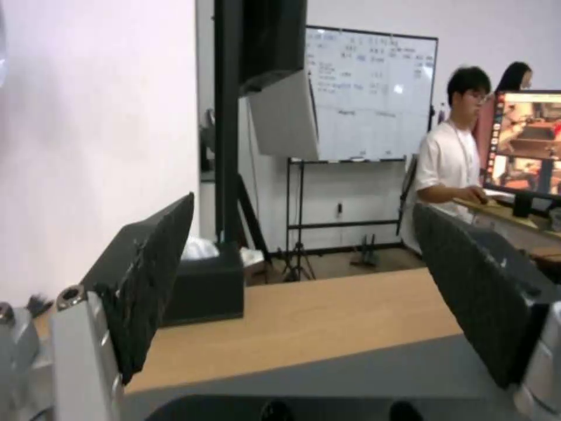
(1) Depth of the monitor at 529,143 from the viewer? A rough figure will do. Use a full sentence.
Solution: Seen from the camera, the monitor at 529,143 lies at a depth of 1294 mm.
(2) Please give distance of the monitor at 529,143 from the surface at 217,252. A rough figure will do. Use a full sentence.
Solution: The surface at 217,252 lies at a distance from the monitor at 529,143 of about 1473 mm.
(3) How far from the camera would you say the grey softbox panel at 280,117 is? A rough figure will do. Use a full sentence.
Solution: The grey softbox panel at 280,117 appears at a camera distance of 1821 mm.
